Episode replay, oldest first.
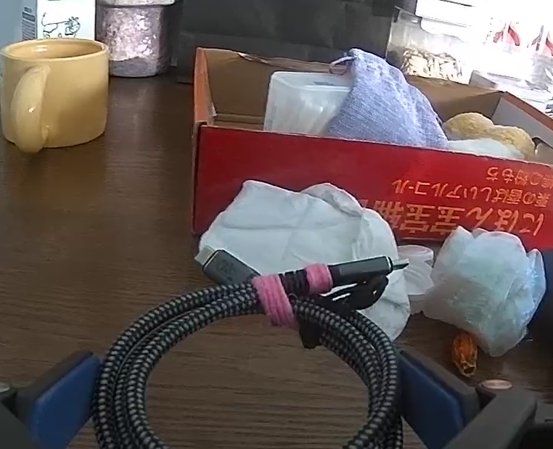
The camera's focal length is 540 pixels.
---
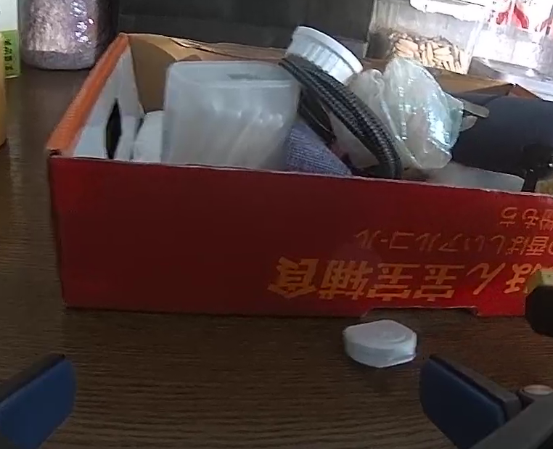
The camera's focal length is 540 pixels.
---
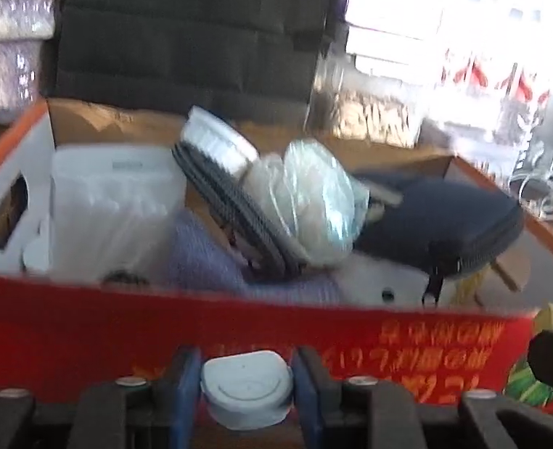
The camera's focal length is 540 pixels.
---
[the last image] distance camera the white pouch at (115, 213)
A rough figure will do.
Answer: 24 centimeters
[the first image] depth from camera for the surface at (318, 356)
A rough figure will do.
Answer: 25 centimeters
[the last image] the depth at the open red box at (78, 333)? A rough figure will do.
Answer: 18 centimeters
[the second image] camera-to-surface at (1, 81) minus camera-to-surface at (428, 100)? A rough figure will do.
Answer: 6 centimeters
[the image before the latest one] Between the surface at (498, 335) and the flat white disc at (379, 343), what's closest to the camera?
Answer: the flat white disc at (379, 343)
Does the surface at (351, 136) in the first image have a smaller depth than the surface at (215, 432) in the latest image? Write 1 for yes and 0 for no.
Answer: 0
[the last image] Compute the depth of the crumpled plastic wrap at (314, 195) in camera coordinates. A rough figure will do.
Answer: 25 centimeters
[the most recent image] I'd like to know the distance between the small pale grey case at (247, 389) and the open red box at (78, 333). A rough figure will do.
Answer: 9 centimeters
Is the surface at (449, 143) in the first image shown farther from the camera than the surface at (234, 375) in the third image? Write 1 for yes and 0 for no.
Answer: 1
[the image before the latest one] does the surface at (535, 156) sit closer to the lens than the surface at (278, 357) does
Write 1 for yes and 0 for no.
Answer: 0
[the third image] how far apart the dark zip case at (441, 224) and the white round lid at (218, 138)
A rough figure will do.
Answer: 11 centimeters
